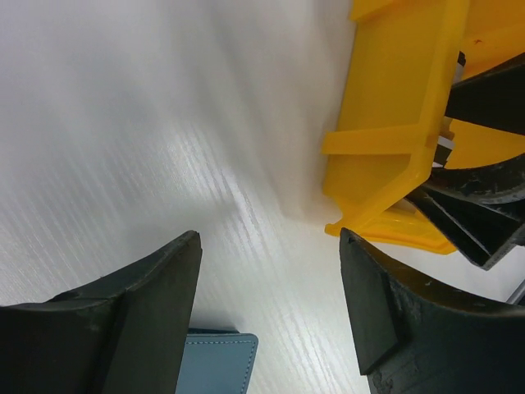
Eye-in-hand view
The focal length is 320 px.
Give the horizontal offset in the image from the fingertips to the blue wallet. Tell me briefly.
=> Roughly 1 inch left for the blue wallet.
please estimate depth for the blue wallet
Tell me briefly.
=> Approximately 7 inches.
